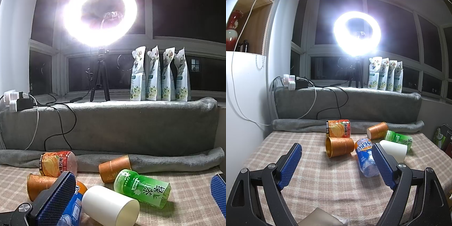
distance from camera to the green tea bottle at 143,189? I need it in mm. Number only.
299
what is distance of the point at 86,211 to the camera
I need it in mm. Number only.
261
i need the depth for the grey cushion at 109,129
I need it in mm. Number only.
490
Tell me if the white cup at 111,209 is beyond 94 millimeters from the camera.
Yes
What's the depth to the gold-orange cup at 41,185? I need it in mm. Number only.
319
What's the distance from my viewpoint to the orange-print can at 56,162? I need it in mm. Number only.
400
Are the camera and the point at 83,117 separated by more than 730 millimeters?
No
Between the point at 110,79 and the point at 99,14, which is at greater depth?
point at 110,79
